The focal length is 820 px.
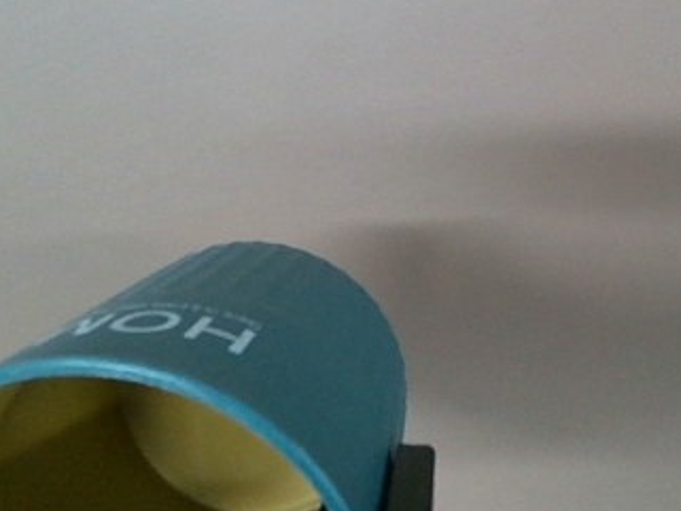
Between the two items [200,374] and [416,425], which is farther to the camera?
[416,425]

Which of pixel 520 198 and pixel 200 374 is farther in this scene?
pixel 520 198

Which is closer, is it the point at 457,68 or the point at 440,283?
the point at 457,68

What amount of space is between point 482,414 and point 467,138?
10.9cm

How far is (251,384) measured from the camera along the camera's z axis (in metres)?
0.124

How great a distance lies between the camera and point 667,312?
0.295 m

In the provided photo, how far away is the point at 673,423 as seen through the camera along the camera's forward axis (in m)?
0.308

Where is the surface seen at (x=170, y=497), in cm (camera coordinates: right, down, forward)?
(-4.0, 5.8, 20.8)

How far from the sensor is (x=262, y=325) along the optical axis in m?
0.146

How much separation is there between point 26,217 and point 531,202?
19.4cm

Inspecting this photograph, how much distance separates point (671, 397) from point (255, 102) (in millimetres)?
192

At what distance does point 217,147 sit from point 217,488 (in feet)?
0.458

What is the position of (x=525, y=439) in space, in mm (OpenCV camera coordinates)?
(73, 73, 322)

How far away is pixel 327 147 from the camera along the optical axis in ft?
0.987

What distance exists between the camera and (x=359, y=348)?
0.170 metres

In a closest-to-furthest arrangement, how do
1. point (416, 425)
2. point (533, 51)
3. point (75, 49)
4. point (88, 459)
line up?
point (88, 459) < point (533, 51) < point (75, 49) < point (416, 425)

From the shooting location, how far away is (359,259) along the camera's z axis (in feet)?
1.024

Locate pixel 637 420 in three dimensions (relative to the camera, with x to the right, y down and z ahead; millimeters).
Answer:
(115, 64, 311)

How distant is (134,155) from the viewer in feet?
1.039

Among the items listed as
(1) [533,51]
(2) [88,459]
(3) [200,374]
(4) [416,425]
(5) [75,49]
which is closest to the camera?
(3) [200,374]

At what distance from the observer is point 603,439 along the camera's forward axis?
31.6 centimetres

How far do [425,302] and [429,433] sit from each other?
0.182 feet

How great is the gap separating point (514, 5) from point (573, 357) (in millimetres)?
133
